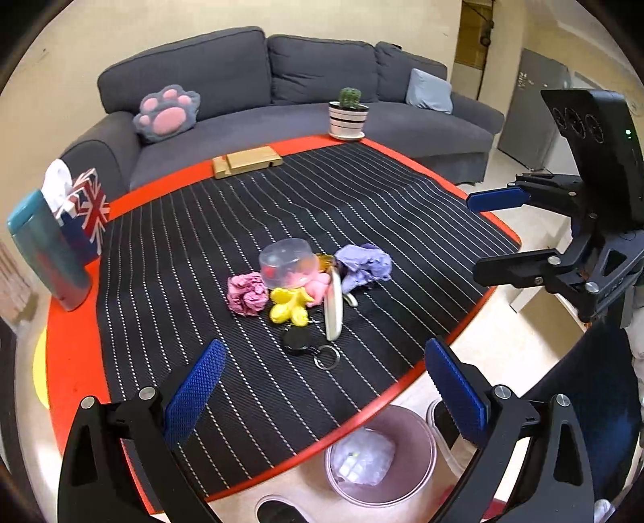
**Quick one: the wooden block at (248, 161) or the white stick at (333, 304), which is farther out from the camera?**
The wooden block.

**Determine the distance from the black key reel at (296, 341) to the pink bin at (379, 455). Report lengths in m.**
0.488m.

**Give me the depth of the grey sofa at (242, 79). Report lengths in m.**
0.809m.

**At what distance from the camera does the yellow toy at (290, 307) appear? Report lengths in m.**
0.209m.

**What is the depth value of the crumpled purple wad at (363, 266)? Report lengths in m.**
0.225m.

